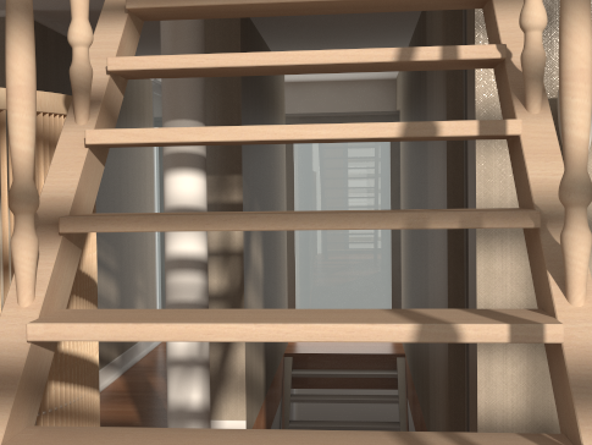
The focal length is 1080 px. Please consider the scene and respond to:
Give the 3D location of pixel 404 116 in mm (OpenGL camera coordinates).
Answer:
(854, 837, -8691)

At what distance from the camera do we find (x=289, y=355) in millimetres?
9112

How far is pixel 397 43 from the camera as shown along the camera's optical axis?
25.6 ft

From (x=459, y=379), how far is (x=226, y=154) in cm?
189

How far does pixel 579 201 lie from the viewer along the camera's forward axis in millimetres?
1780

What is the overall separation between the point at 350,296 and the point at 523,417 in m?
7.00

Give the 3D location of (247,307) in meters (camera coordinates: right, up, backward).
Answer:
(-0.28, -0.48, -6.07)

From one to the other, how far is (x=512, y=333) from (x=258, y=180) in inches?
204

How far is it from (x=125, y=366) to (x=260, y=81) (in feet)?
8.61

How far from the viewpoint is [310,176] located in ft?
34.7

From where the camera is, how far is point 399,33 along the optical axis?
23.9ft

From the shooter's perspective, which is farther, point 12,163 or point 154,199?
point 154,199

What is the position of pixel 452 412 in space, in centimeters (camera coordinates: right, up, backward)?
(67, -82, -477)

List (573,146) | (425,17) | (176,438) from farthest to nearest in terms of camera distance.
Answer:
(425,17), (573,146), (176,438)

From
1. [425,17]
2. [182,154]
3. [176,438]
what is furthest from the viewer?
[425,17]

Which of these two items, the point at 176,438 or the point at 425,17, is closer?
the point at 176,438

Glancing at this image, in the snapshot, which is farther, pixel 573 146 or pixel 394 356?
pixel 394 356

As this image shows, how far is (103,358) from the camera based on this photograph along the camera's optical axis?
25.2ft

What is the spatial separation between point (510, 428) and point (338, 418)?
24.9ft

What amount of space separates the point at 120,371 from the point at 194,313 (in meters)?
6.45

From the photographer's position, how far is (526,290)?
359 centimetres

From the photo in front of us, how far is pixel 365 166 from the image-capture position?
34.6ft

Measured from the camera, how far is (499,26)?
2464 millimetres
